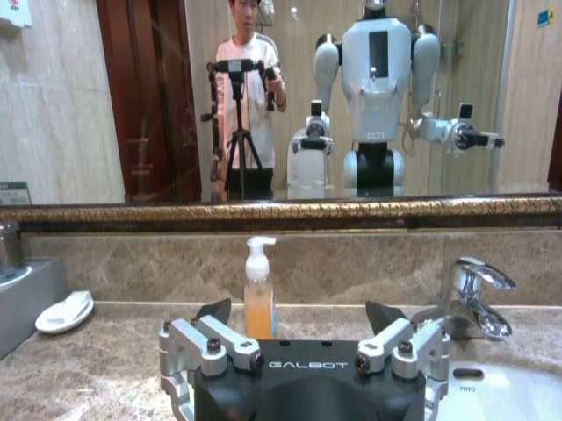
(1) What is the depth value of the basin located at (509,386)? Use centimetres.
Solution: 44.5 cm.
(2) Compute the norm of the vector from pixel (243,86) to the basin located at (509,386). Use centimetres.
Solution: 148.0 cm.
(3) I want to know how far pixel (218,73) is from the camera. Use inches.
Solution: 60.3 in.
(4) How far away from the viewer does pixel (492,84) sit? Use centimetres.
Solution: 213.7 cm.
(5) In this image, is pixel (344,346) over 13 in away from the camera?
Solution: No.
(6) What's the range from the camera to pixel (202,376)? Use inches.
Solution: 4.7 in.
